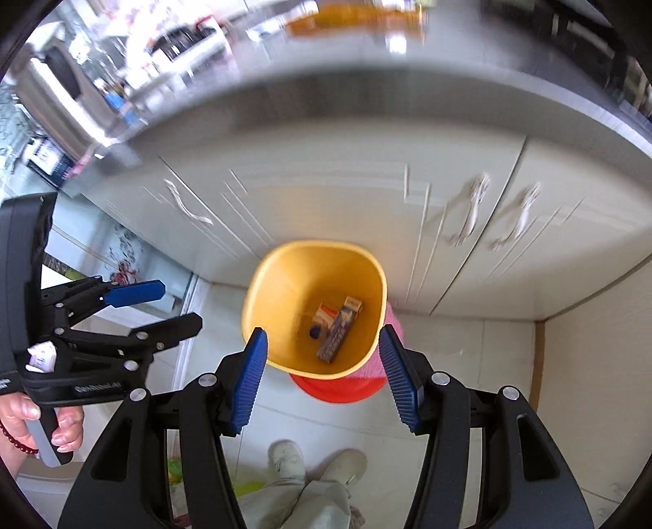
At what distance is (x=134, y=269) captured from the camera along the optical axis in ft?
2.28

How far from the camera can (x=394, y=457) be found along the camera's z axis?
0.63m

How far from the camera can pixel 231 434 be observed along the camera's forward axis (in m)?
0.07

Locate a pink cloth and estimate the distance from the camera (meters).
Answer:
[372, 366], 0.516 meters

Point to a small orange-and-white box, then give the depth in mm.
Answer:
[325, 316], 582 mm

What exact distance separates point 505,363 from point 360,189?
2.638 feet

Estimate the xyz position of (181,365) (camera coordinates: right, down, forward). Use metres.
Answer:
(-0.641, 0.432, 0.921)

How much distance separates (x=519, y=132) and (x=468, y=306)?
0.56 metres

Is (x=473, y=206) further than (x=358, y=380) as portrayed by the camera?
No

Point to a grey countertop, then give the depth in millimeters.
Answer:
(367, 102), 151 millimeters

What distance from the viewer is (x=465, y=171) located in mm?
202

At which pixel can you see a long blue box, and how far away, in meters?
(336,336), 0.550 meters

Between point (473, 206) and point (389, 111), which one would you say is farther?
point (473, 206)

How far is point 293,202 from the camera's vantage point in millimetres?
331

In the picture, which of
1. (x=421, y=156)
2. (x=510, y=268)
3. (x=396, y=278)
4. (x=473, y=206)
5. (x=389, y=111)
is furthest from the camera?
(x=396, y=278)

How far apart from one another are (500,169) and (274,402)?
91.3cm

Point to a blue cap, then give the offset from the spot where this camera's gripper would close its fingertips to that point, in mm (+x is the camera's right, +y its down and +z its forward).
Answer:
(314, 333), offset (-27, 114, 437)

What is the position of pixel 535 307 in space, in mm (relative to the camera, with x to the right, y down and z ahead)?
(587, 111, 512)

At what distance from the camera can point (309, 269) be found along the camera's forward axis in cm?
49.8

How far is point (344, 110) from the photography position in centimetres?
16.3

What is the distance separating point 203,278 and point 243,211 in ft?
2.54

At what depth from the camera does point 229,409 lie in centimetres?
6.9
